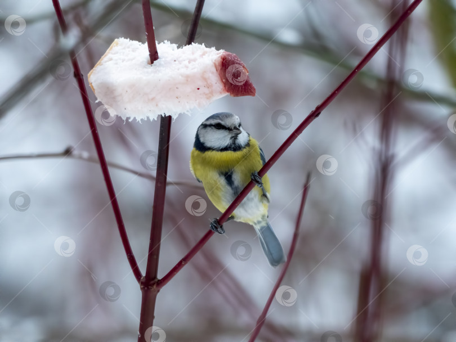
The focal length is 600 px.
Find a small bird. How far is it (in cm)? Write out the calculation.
Position in the image: (232, 175)
Edges: (207, 118), (276, 265)
Size in the image = sqrt((276 - 207)**2 + (265 - 118)**2) = 162 px
Physical size ~ 11.3 cm
Depth = focal length * physical size / size in the image = 600 * 11.3 / 162 = 41.9 cm
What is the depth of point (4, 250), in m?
0.497
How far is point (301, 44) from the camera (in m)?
0.487
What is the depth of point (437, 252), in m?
0.494
